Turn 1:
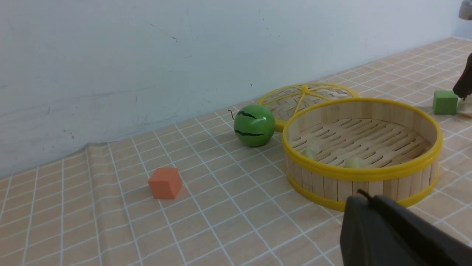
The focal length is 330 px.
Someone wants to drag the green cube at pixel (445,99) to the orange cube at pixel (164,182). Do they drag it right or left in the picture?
left
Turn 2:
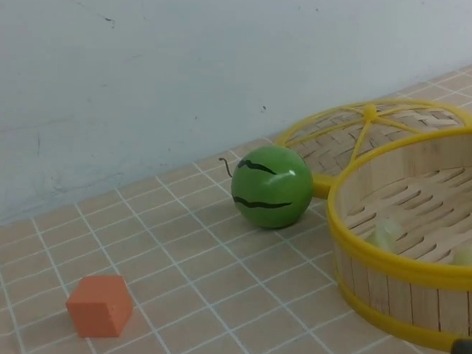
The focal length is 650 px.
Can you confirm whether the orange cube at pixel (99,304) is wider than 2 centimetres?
yes
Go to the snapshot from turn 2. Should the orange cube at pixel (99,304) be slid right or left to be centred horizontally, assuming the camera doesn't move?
right
